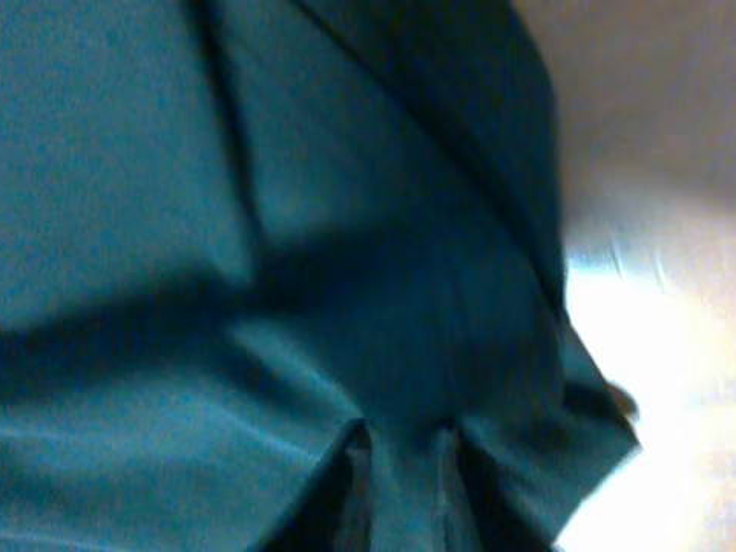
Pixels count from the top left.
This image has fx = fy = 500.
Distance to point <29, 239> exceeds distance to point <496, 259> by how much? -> approx. 28 mm
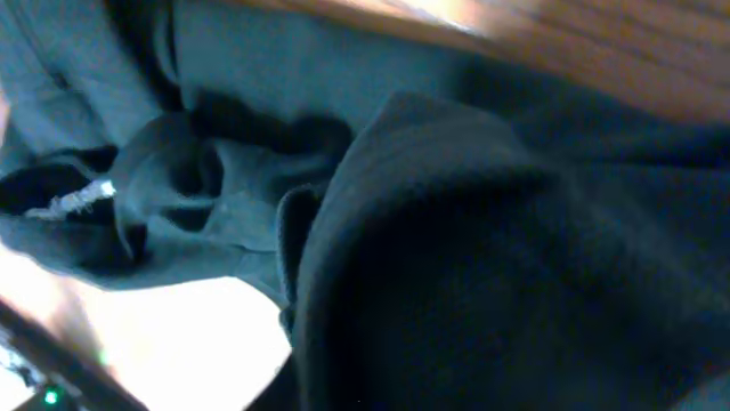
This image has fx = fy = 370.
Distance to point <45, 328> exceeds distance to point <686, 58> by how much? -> approx. 324 mm
